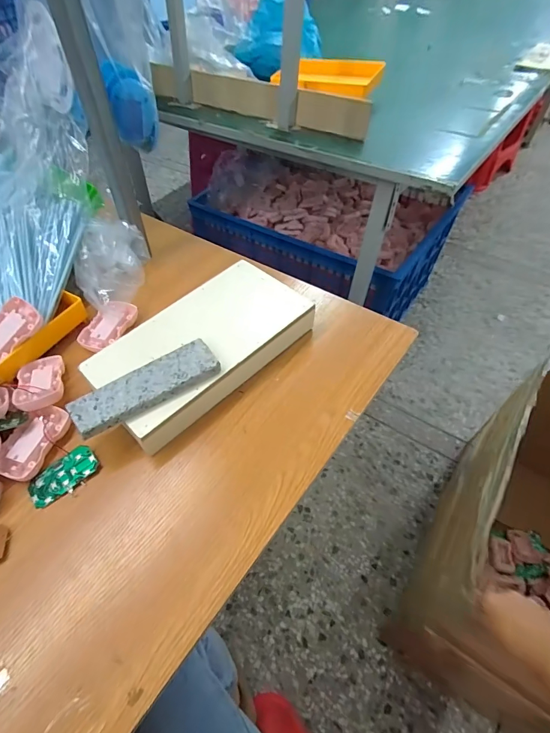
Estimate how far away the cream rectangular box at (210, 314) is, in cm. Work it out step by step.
Edges: (125, 427), (295, 291)
True span: about 27.2 cm
Span in pixels = sqrt((295 - 125)^2 + (427 - 291)^2) = 218 px
Focal length: about 370 px
Distance from the camera = focal length * true span / span in pixels = 370 * 27.2 / 218 = 46.2 cm
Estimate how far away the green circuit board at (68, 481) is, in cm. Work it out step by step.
Edges: (31, 499), (95, 455)
True span: about 8.4 cm
Span in pixels = sqrt((95 - 31)^2 + (499 - 455)^2) = 78 px
Distance from the camera = focal length * true span / span in pixels = 370 * 8.4 / 78 = 39.8 cm
